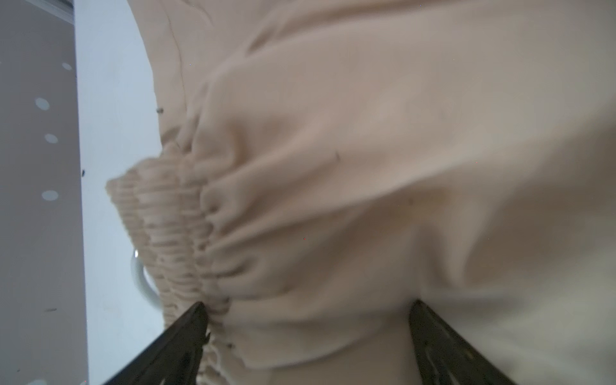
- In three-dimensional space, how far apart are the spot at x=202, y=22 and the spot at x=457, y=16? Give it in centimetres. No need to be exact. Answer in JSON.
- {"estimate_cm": 13}
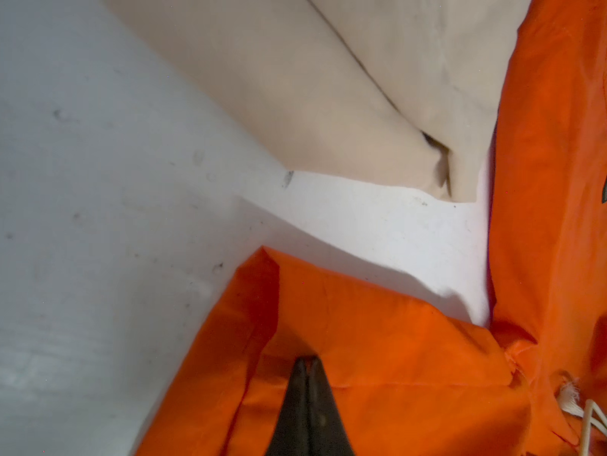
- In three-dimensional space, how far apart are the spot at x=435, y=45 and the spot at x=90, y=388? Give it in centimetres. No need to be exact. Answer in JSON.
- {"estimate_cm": 15}
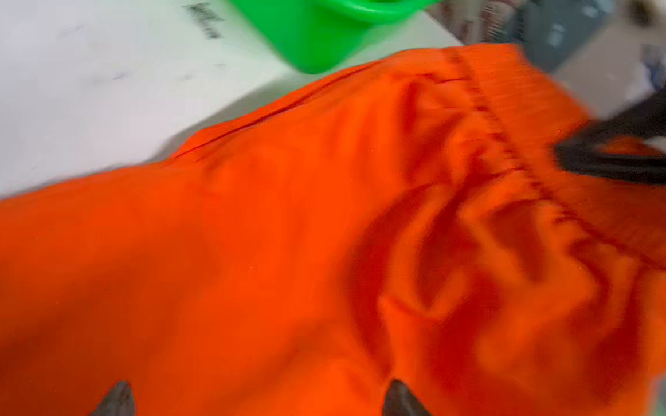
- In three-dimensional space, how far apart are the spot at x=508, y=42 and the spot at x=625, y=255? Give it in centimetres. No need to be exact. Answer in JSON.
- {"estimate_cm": 42}
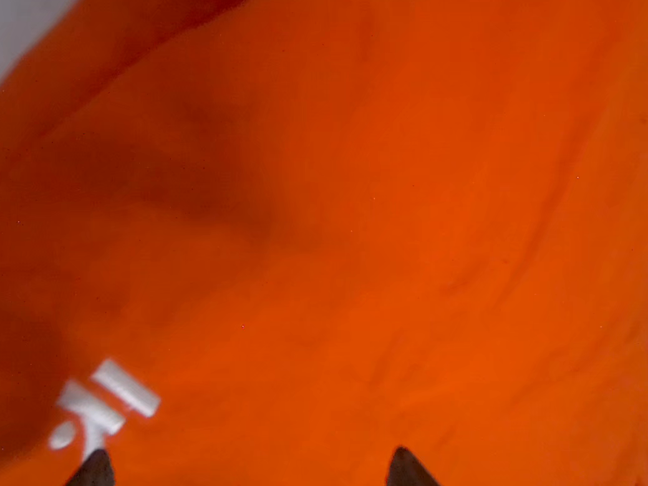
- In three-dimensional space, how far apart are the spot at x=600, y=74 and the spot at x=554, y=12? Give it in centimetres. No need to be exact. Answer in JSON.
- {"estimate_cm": 4}
